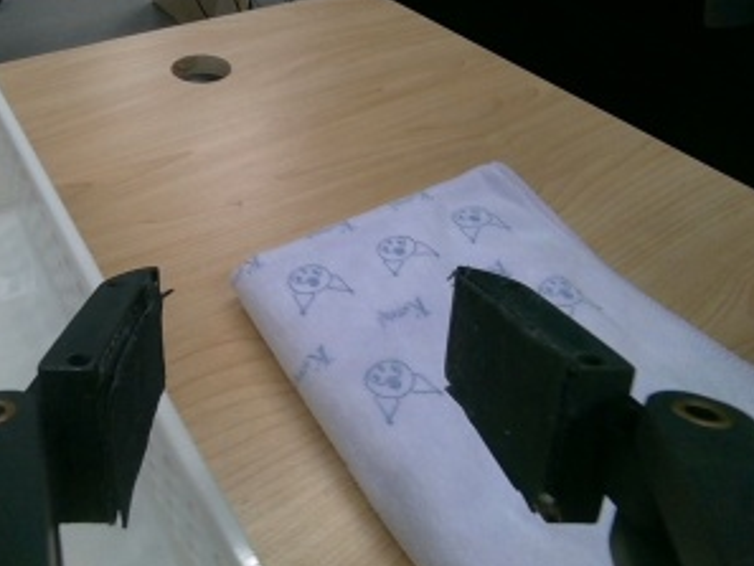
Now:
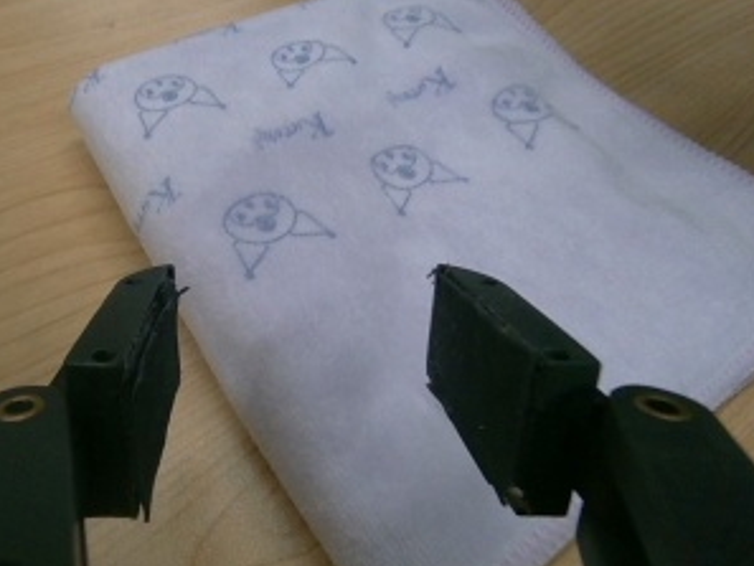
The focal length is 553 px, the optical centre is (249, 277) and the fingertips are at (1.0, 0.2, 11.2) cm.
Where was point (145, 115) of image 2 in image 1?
[299, 297]
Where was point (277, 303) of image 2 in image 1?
[411, 442]
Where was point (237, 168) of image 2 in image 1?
[369, 340]
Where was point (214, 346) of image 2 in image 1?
[364, 469]
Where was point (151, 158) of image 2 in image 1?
[307, 330]
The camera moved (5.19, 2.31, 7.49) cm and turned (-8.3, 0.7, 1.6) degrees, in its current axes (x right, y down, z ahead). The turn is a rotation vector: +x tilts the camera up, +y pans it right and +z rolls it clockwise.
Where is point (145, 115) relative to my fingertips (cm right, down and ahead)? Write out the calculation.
In image 1: (299, 297)
Lens distortion: small
Without the rotation = (299, 297) rotated by (8.3, -0.7, -1.6) degrees = (292, 215)
Parallax in x = 292 - 145 = 147 px
Pixels from centre = 292 - 249 = 43 px
Depth = (focal length · move right - pixels from centre · move ahead) / parallax = (553 · 5.19 - 43 · 7.49) / 147 = (2870.07 - 322.07) / 147 = 2548 / 147 = 17.3 cm
Right of the camera = (x - centre x) · depth / focal length = (145 - 249) · 17.3 / 553 = -3.3 cm
Down from the camera = (y - centre y) · depth / focal length = (115 - 277) · 17.3 / 553 = -5.1 cm
From the fingertips = (right, down, depth) - fingertips = (-3.3, -5.1, 17.3) - (1.0, 0.2, 11.2) = (-4.3, -5.3, 6.1) cm
If I closed now, would that point be between the fingertips? no
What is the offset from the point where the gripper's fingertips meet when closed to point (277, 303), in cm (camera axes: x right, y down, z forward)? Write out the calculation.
In image 1: (411, 442)
Lens distortion: small
Without the rotation = (411, 442) rotated by (8.3, -0.7, -1.6) degrees = (402, 353)
Parallax in x = 402 - 277 = 125 px
Pixels from centre = 402 - 249 = 153 px
Depth = (focal length · move right - pixels from centre · move ahead) / parallax = (553 · 5.19 - 153 · 7.49) / 125 = (2870.07 - 1145.97) / 125 = 1724.1 / 125 = 13.8 cm
Right of the camera = (x - centre x) · depth / focal length = (277 - 249) · 13.8 / 553 = 0.7 cm
Down from the camera = (y - centre y) · depth / focal length = (303 - 277) · 13.8 / 553 = 0.6 cm
From the fingertips = (right, down, depth) - fingertips = (0.7, 0.6, 13.8) - (1.0, 0.2, 11.2) = (-0.3, 0.4, 2.6) cm
If I closed now, would that point be between the fingertips? no
